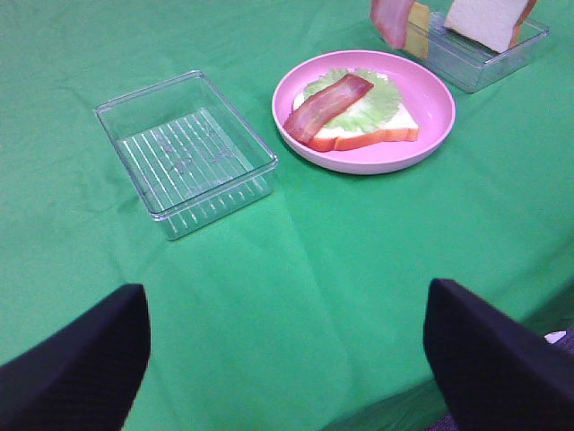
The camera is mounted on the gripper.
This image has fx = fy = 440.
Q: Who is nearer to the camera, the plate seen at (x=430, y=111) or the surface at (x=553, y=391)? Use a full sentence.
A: Between the surface at (x=553, y=391) and the plate seen at (x=430, y=111), the nearer to the camera turns out to be the surface at (x=553, y=391).
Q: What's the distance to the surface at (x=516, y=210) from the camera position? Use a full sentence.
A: Along the camera's viewing axis, the surface at (x=516, y=210) is 44.9cm out.
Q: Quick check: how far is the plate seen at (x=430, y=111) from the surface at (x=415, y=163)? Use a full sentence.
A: The distance of the plate seen at (x=430, y=111) from the surface at (x=415, y=163) is about 8.3cm.
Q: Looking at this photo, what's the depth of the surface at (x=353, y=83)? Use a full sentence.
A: The distance between the lens and the surface at (x=353, y=83) is 54.1cm.
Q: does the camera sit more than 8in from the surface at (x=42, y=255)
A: yep
